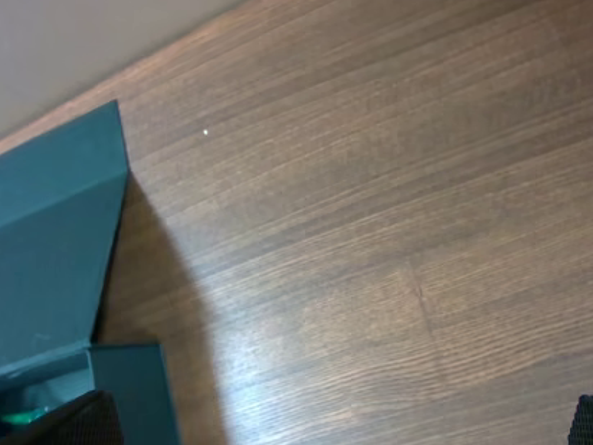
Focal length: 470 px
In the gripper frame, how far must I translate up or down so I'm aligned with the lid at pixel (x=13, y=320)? down by 14.2 cm
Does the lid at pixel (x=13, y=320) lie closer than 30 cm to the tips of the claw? no
